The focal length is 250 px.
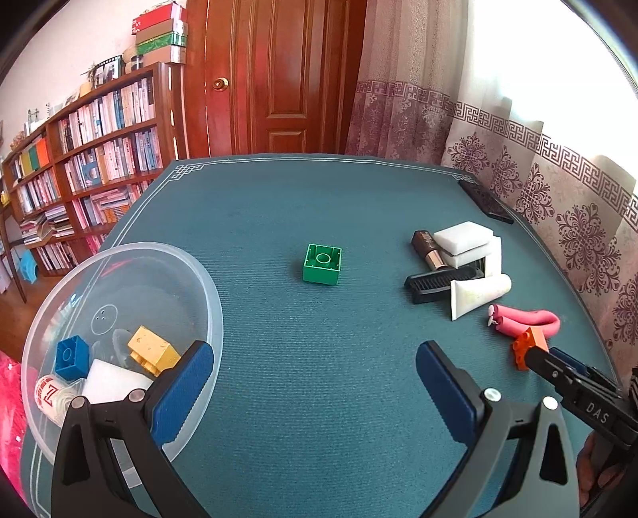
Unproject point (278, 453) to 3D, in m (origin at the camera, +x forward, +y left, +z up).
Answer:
(0.122, 0.023, -0.113)

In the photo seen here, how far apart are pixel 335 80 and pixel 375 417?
1222mm

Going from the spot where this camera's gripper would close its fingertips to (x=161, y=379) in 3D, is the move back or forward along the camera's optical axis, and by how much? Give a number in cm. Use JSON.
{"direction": "back", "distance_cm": 5.8}

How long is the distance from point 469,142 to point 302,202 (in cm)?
51.8

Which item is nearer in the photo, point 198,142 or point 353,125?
point 353,125

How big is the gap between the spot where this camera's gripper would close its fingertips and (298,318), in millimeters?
68

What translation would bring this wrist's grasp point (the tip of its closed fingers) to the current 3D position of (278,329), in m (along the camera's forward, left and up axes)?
(0.059, 0.029, -0.010)

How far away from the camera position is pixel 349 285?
22.8cm

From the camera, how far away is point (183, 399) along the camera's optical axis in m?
0.074

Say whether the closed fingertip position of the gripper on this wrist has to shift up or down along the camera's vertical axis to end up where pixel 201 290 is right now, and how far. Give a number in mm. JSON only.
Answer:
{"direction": "up", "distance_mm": 22}

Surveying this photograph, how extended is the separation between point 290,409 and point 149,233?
0.281 metres

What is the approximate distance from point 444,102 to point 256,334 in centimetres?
70.6

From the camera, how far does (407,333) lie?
192mm

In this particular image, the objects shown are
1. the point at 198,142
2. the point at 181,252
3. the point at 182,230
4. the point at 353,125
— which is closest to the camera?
the point at 181,252

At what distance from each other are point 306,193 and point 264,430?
0.314 metres

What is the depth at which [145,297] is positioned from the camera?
0.192 meters

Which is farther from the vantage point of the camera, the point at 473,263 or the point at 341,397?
the point at 473,263

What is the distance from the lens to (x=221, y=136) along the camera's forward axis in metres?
0.983

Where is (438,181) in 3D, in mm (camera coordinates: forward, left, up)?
(461, -271, 200)

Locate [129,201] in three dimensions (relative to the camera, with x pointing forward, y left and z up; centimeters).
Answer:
(97.5, 96.9, 37.5)

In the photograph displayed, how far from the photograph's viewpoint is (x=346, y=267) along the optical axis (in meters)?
0.244

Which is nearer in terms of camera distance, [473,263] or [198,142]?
[473,263]

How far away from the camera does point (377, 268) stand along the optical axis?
0.807 ft

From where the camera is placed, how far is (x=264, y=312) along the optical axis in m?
0.200

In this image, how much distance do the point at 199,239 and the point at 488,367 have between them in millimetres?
331

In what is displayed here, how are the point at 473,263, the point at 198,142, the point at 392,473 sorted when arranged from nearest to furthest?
1. the point at 392,473
2. the point at 473,263
3. the point at 198,142

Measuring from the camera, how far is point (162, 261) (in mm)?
195
